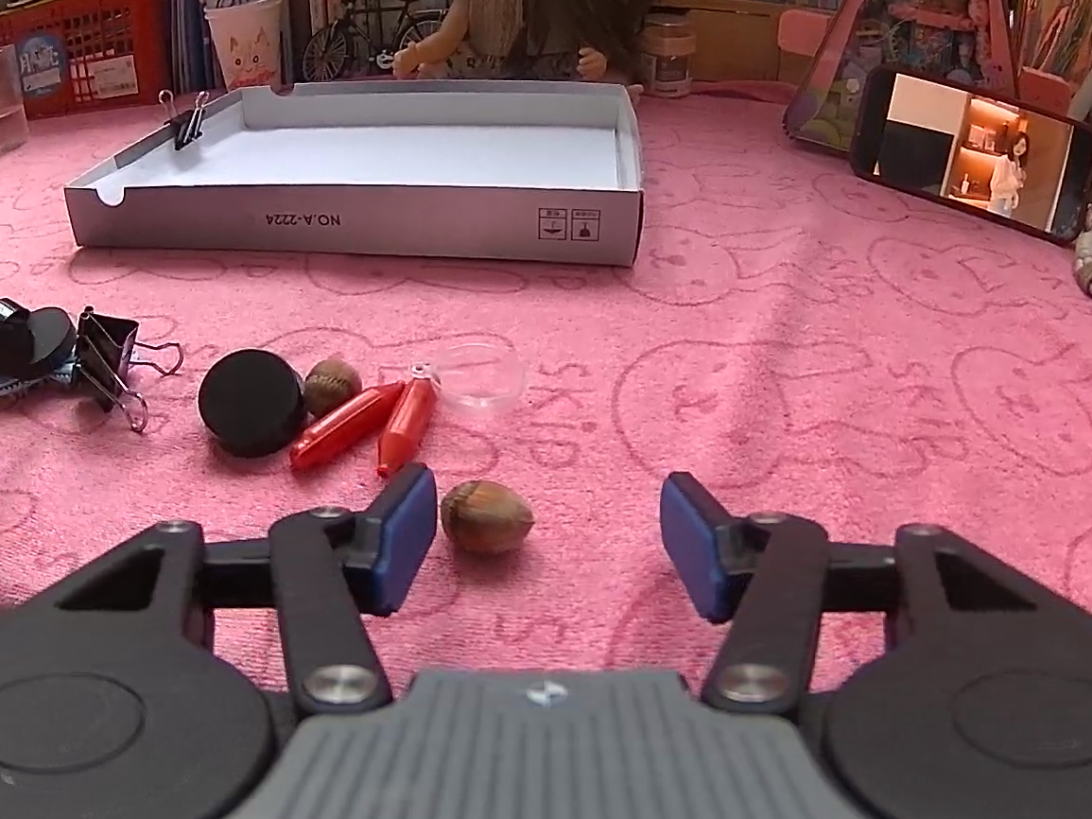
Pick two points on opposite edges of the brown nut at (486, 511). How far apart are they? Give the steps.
Real size ≈ 1.9 cm
Endpoints: (483, 479), (491, 556)
Apparent size = √((491 − 483)² + (556 − 479)²) = 77 px
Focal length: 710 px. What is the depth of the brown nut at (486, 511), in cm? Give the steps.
Depth = focal length × real size / apparent size = 710 × 1.9 / 77 = 17.5 cm
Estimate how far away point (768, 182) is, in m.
0.413
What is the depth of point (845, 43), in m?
0.436
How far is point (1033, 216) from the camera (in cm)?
36.4
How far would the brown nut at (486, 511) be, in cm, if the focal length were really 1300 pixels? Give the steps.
Depth = focal length × real size / apparent size = 1300 × 1.9 / 77 = 32.1 cm
